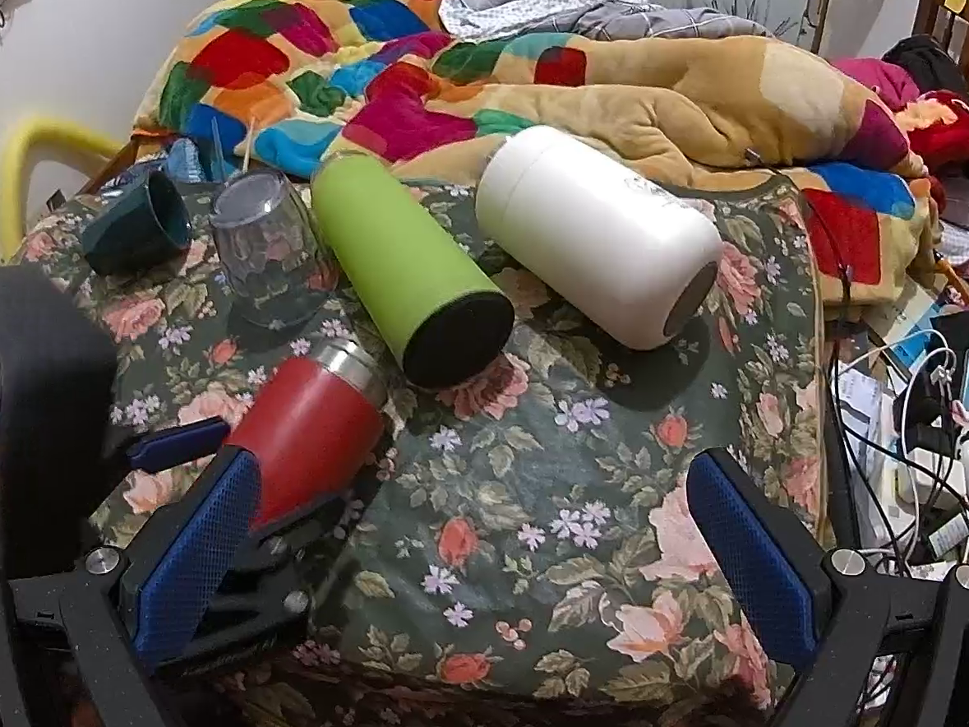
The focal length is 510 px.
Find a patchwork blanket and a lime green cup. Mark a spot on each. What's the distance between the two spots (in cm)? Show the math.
Patchwork blanket: at (295, 76), depth ~ 75.9 cm
Lime green cup: at (441, 314), depth ~ 24.0 cm
Difference in the image plane ~ 48.5 cm
Depth difference = 75.9 - 24.0 = 51.9 cm
Total distance = sqrt(difference in the image plane**2 + depth difference**2) = sqrt(48.5**2 + 51.9**2) = 71.0 cm
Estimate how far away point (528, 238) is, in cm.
28.4
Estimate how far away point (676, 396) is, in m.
0.27
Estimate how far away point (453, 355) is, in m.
0.26
